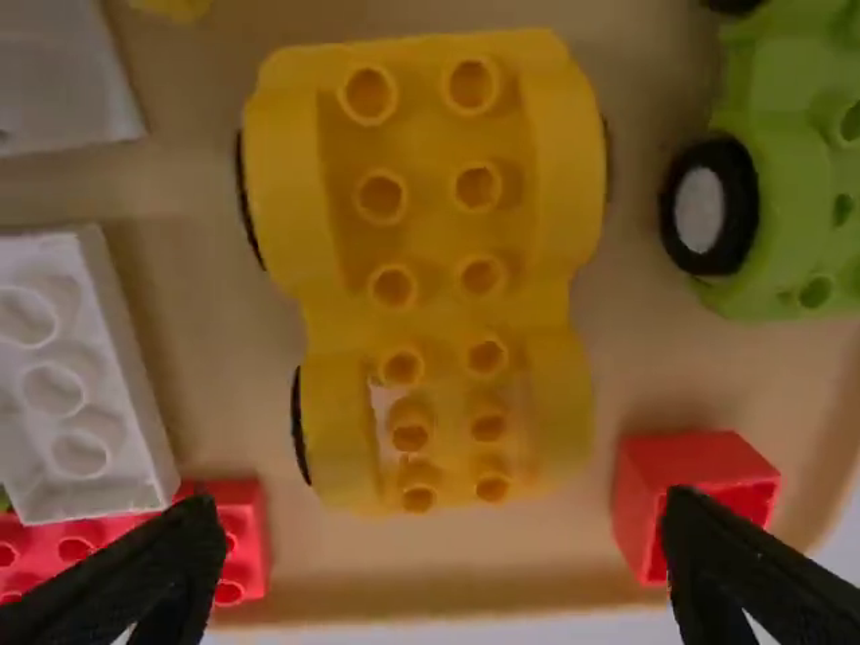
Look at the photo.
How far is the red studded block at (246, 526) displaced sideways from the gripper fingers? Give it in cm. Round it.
Close to 5 centimetres left.
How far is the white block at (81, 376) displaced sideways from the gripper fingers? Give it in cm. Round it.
Close to 7 centimetres left.
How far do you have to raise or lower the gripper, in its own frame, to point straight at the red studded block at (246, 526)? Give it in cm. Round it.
It's 3 centimetres down.
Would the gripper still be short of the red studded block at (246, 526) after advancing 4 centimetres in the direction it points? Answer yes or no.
No
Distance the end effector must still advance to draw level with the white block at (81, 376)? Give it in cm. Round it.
2 centimetres more.
